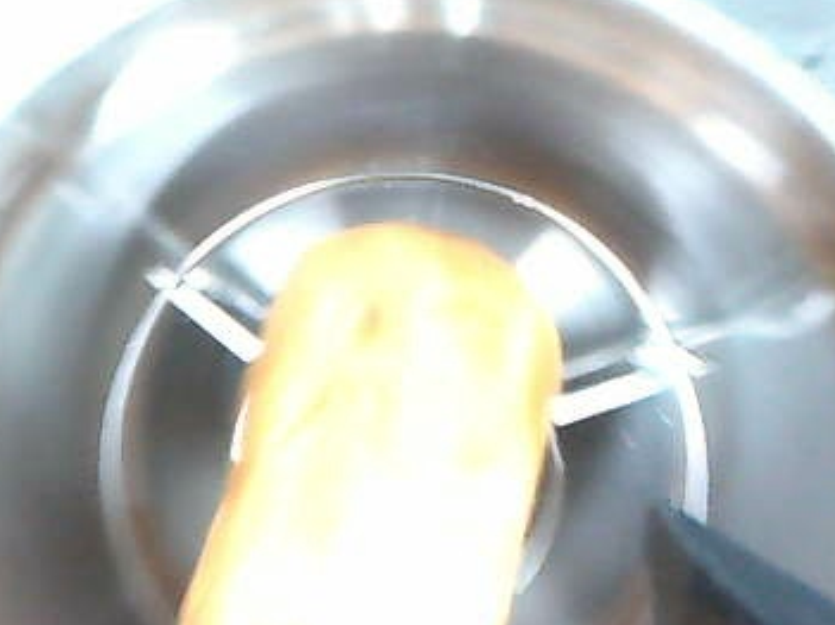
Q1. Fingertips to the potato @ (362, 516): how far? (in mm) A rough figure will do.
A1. Around 28 mm.

